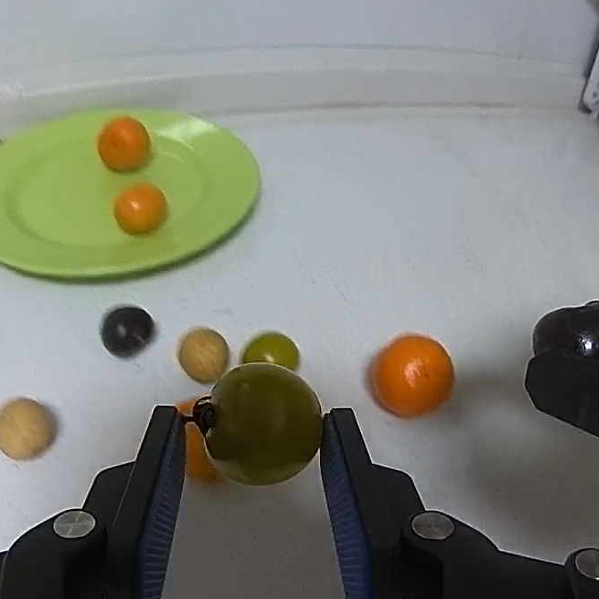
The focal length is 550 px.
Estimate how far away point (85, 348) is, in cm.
28.3
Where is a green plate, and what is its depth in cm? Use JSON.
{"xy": [37, 200], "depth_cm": 37.4}
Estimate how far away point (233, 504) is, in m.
0.223
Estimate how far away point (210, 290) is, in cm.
32.3
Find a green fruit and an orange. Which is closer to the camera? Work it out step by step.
Green fruit: pixel (260, 421), depth ≈ 11.1 cm
Orange: pixel (409, 377), depth ≈ 24.3 cm
Compare the depths: 11.1 < 24.3
Answer: green fruit
